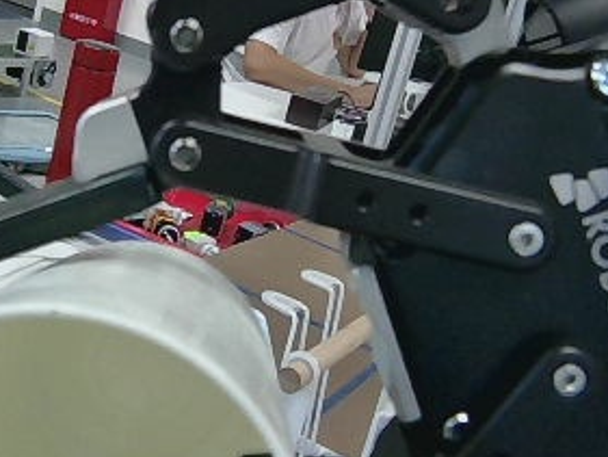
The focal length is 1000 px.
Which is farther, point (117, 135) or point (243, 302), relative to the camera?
point (243, 302)

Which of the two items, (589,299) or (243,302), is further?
(243,302)

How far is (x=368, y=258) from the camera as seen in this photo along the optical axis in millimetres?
172

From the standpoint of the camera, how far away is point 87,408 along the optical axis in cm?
21.3

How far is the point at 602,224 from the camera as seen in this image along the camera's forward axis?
6.83 inches

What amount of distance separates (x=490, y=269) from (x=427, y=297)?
0.038 ft

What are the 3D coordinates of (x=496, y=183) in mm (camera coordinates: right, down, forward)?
(32, -8, 171)

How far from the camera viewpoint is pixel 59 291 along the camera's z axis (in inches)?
6.64

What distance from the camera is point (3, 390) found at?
0.667 feet

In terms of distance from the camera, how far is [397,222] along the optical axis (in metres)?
0.165

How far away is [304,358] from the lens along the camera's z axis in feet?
1.701

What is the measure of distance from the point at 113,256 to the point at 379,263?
2.23 inches

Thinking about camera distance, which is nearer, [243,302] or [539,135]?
[539,135]

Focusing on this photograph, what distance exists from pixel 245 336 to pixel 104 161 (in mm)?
45

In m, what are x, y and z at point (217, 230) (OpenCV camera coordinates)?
(-0.117, 0.003, 1.351)

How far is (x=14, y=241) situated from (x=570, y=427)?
0.327 ft

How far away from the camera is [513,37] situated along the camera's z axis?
18.1 centimetres

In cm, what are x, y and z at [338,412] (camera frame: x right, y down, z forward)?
(2.8, 15.3, 85.4)

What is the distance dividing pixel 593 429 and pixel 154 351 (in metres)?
0.087

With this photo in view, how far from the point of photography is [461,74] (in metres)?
0.173
